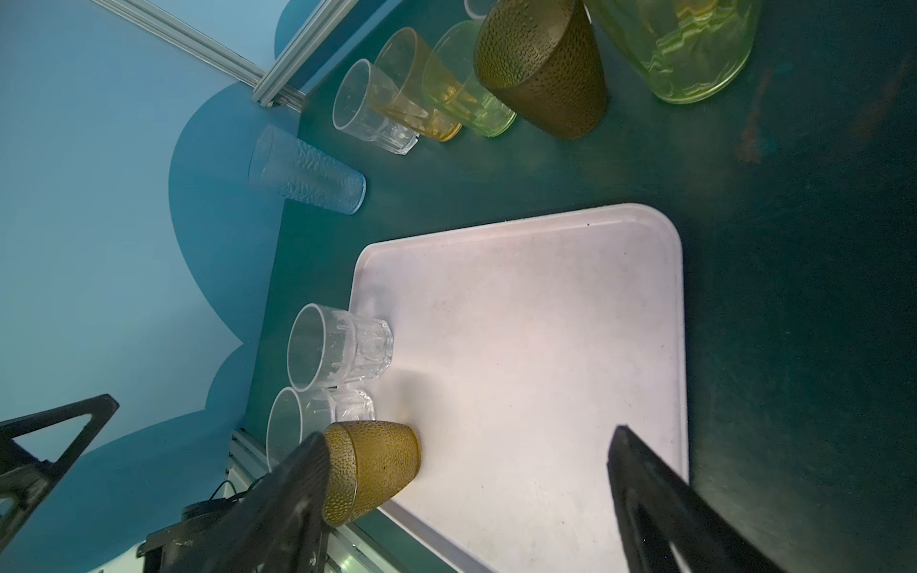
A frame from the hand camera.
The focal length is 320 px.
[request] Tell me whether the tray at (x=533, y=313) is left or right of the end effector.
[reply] In this image, the tray at (x=533, y=313) sits on the gripper's right.
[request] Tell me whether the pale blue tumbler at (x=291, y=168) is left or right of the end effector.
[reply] In this image, the pale blue tumbler at (x=291, y=168) sits on the gripper's left.
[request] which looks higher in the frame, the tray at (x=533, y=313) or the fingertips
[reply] The tray at (x=533, y=313) is higher in the frame.
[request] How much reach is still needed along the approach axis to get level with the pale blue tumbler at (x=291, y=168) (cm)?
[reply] For the fingertips to be even with the pale blue tumbler at (x=291, y=168), the arm must advance 36.3 cm.
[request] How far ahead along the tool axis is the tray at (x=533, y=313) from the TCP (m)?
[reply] Ignoring sideways offset, the tray at (x=533, y=313) is ahead of the fingertips along the approach axis by 0.161 m.
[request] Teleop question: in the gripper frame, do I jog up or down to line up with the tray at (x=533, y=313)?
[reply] In gripper coordinates, pointing straight at the tray at (x=533, y=313) requires the gripper to move down.
